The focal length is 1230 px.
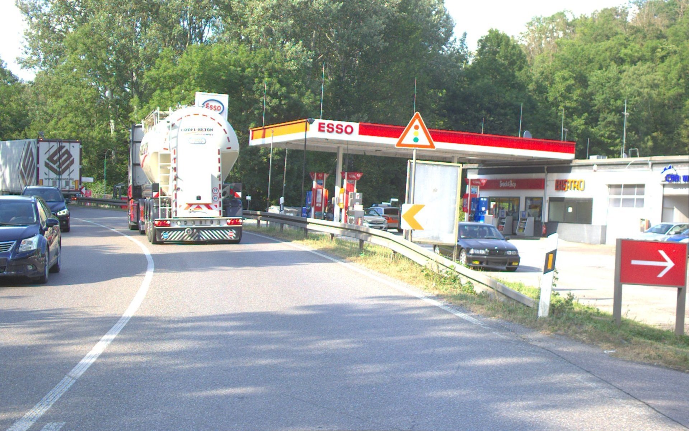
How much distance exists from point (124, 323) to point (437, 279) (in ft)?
23.8

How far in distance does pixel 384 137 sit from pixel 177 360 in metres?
51.5

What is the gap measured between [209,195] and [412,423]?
25.4 metres

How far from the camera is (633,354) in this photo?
41.0 ft

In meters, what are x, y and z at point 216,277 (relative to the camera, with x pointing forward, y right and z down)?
(21.86, -2.23, 1.16)

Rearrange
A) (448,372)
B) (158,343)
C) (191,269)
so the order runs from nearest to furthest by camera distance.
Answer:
1. (448,372)
2. (158,343)
3. (191,269)

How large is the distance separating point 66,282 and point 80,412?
40.1 ft

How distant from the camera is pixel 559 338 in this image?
13.4 meters

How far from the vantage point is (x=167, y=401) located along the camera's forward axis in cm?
907

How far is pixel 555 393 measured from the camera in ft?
31.0

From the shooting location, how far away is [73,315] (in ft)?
50.1

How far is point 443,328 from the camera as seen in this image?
45.3 feet

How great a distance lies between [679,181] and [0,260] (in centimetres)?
4446

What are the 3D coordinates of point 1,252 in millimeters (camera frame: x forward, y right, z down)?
(20292, -5629, 677)

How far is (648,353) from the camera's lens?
41.3 ft

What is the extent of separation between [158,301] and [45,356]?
5685 millimetres

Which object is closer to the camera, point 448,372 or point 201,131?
point 448,372

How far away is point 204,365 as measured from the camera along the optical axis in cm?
1090

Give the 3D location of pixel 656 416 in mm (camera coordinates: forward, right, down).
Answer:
(8630, 2203, 1433)

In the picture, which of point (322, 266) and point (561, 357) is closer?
point (561, 357)

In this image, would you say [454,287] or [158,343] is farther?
[454,287]

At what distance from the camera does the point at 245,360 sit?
36.8ft

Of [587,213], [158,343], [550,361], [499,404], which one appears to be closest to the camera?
[499,404]
